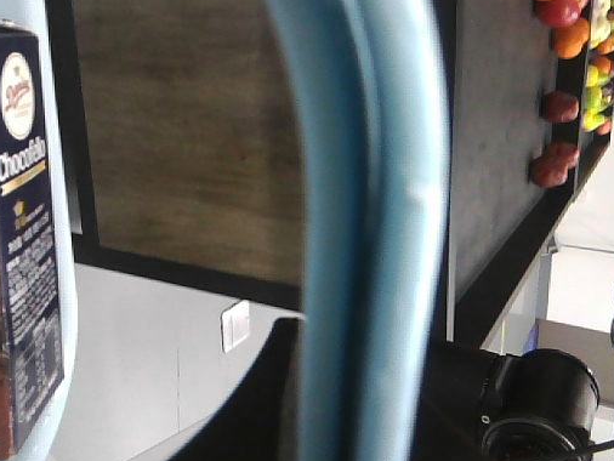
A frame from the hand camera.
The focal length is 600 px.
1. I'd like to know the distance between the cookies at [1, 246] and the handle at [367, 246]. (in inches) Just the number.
5.0
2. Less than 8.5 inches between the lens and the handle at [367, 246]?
yep
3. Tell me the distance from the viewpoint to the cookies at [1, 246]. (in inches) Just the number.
6.8
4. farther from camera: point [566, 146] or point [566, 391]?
point [566, 146]
